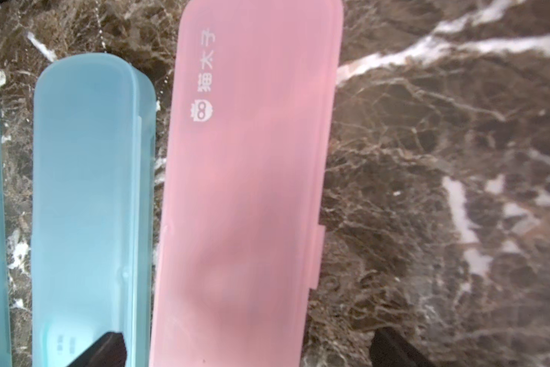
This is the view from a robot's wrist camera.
wrist image vertical delta from the gripper's centerline to the pink pencil case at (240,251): 1.8 centimeters up
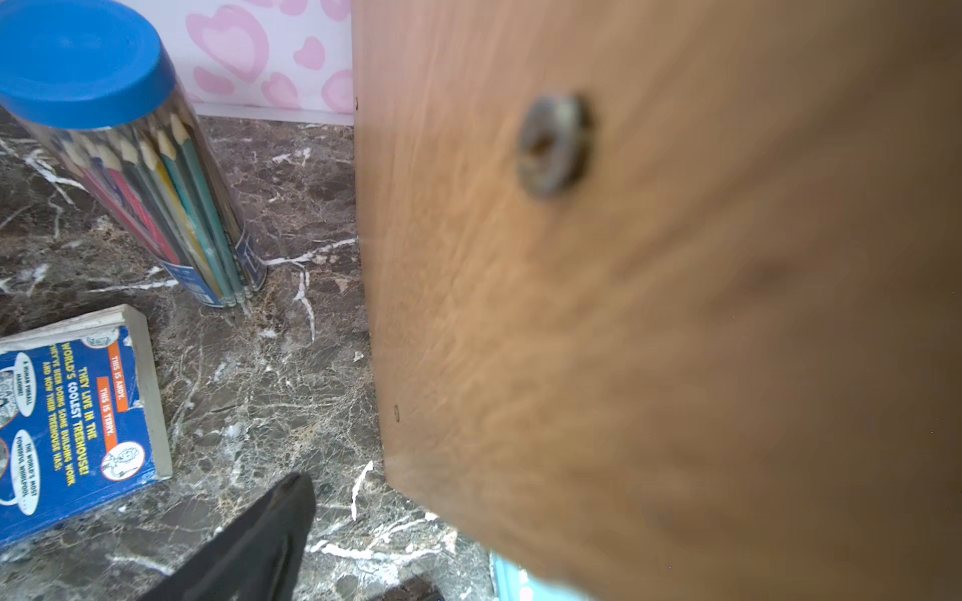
wrist image vertical delta from the gripper's centerline to the blue lid at (85,63): 10.8 centimeters up
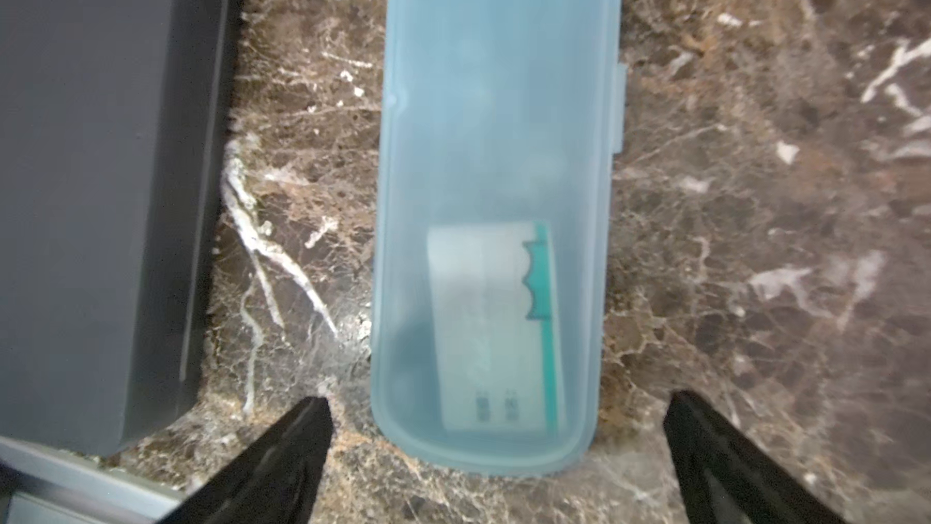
wrist image vertical delta from the gripper's centerline to the blue lid: 7.3 centimeters up
